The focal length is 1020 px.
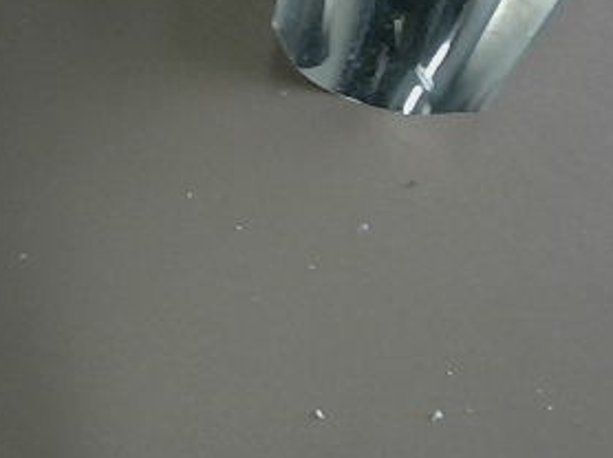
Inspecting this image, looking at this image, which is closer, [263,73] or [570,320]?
[263,73]

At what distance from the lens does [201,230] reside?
0.322 m

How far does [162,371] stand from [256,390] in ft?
0.103

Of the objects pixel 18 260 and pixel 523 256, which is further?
pixel 523 256

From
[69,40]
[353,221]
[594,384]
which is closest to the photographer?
[69,40]

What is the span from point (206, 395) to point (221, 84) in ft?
0.329

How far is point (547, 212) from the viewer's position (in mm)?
336

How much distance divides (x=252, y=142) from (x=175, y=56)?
3.6 cm

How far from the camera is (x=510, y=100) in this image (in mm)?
325

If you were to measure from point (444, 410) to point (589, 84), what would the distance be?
11.8cm

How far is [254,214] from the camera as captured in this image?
12.73 inches

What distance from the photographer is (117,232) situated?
31.9 cm

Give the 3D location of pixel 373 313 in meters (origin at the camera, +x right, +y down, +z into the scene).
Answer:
(0.022, 0.027, 0.336)

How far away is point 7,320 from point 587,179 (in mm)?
190

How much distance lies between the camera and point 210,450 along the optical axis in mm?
340

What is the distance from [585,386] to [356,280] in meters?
0.088

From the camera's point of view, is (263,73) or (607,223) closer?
(263,73)

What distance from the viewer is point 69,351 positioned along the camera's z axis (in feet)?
1.071

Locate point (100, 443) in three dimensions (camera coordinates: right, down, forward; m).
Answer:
(-0.066, 0.068, 0.335)

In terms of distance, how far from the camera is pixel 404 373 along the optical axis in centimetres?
34.3

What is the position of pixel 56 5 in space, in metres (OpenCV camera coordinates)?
(-0.075, -0.067, 0.300)

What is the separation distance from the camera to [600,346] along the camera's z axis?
0.350m

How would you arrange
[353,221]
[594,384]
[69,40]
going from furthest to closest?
[594,384] > [353,221] > [69,40]
